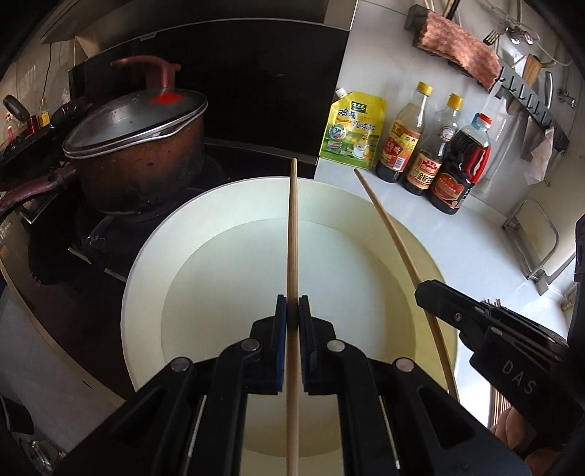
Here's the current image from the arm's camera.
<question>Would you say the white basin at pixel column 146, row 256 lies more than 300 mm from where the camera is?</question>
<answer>No</answer>
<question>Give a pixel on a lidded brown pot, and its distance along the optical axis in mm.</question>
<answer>column 139, row 147, 156 mm</answer>
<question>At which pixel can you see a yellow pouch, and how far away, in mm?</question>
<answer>column 353, row 130, 439 mm</answer>
